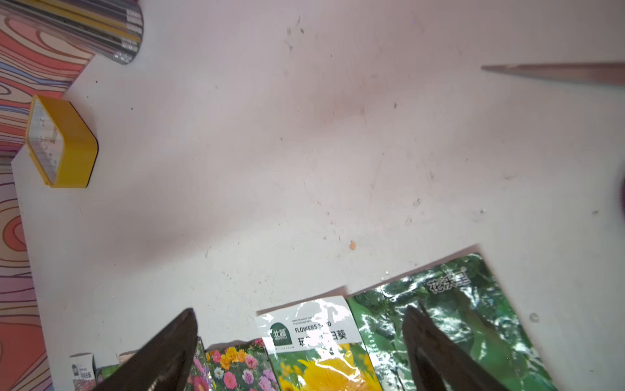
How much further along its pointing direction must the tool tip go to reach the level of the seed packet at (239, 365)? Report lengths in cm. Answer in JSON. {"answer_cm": 8.6}
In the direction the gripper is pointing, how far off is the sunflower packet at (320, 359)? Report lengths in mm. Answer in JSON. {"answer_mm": 66}
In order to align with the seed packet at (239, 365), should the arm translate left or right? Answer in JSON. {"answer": "left"}
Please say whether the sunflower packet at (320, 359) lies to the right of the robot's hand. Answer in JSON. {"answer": true}
